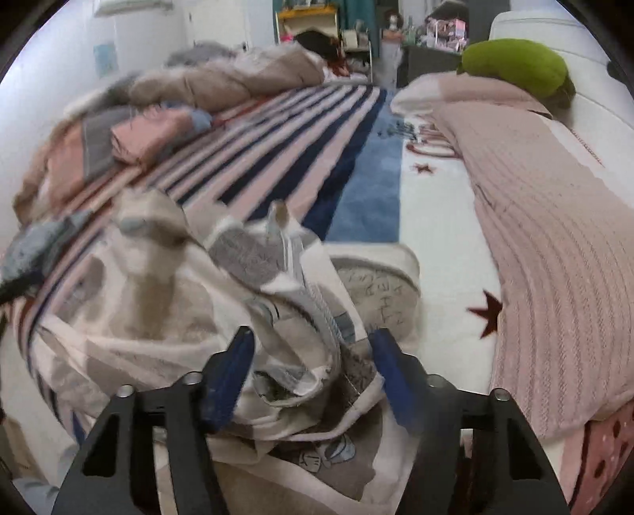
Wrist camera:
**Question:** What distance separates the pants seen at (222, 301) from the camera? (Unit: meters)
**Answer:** 0.135 m

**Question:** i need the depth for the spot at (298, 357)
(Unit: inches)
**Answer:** 4.3 in

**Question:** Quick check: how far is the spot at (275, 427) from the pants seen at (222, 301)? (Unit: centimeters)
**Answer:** 7.6 cm

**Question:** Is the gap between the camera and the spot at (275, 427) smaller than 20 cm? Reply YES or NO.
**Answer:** YES

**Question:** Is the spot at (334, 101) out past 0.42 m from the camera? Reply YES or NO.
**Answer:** YES

